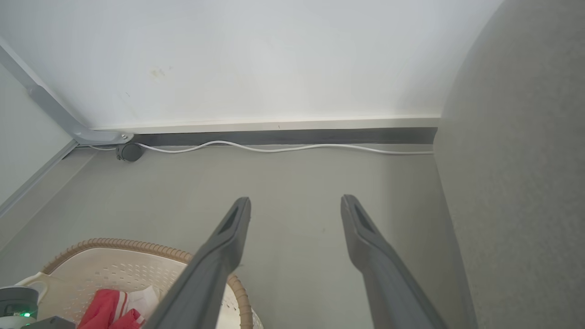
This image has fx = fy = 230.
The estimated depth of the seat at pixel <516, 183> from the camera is 15 centimeters.
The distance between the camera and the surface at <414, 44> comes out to 36 centimeters.
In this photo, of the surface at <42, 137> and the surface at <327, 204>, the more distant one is the surface at <42, 137>.
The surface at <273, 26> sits 38 centimeters from the camera.
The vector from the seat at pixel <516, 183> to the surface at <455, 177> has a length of 9 centimeters.
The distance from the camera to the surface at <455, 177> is 24 centimeters.
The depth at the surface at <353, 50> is 38 centimeters.
